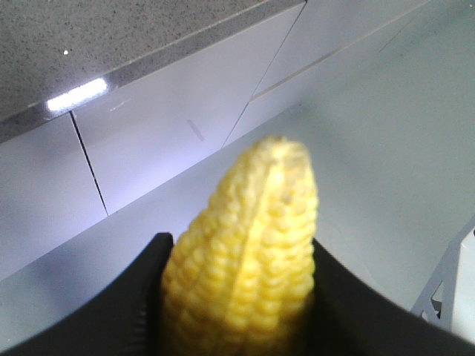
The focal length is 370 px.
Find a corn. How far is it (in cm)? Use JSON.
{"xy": [238, 281], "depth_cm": 8.5}
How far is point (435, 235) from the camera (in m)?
1.435
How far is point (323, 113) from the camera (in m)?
1.506
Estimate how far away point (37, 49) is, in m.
0.391
